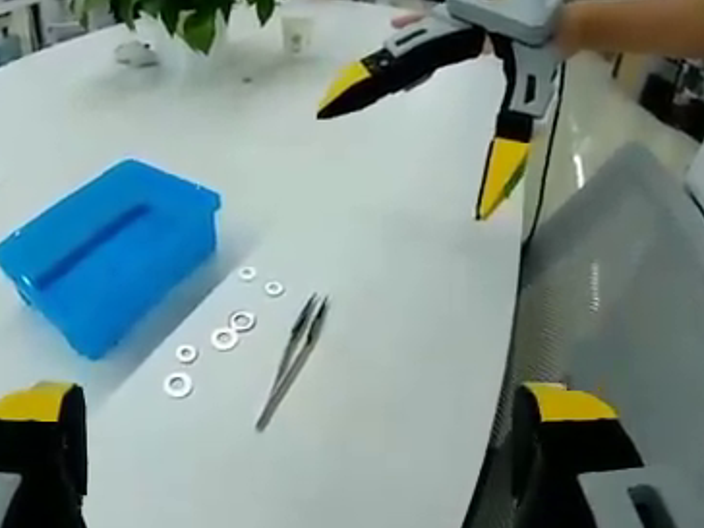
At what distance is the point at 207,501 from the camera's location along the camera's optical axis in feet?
0.655

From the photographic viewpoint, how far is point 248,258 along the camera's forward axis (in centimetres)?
34.7

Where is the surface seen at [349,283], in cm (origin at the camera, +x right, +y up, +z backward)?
(-0.2, -1.6, -34.3)

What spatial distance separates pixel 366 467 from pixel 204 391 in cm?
11.6

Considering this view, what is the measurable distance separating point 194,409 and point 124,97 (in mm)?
558

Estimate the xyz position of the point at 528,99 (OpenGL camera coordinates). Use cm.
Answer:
(11.4, 9.7, -22.3)

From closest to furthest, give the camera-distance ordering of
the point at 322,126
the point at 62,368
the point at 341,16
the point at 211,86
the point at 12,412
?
the point at 12,412, the point at 62,368, the point at 322,126, the point at 211,86, the point at 341,16

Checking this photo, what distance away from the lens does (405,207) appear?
1.424ft

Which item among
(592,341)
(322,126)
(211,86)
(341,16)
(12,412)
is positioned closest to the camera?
(12,412)

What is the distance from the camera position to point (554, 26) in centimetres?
21.8

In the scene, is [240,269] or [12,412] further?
[240,269]

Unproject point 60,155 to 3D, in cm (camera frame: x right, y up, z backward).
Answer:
(-37.5, 13.1, -41.7)

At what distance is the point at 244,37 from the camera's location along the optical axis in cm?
87.4

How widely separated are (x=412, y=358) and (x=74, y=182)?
404 millimetres

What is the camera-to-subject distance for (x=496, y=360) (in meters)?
0.304

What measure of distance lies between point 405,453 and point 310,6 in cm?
153.4

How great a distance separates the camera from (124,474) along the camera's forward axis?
19.7 cm

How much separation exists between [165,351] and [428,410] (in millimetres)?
188

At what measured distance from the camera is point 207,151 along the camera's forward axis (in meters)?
0.466

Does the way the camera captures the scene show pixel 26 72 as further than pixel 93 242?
Yes

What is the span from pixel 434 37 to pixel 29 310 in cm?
37.9

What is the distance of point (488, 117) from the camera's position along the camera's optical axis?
2.199 feet
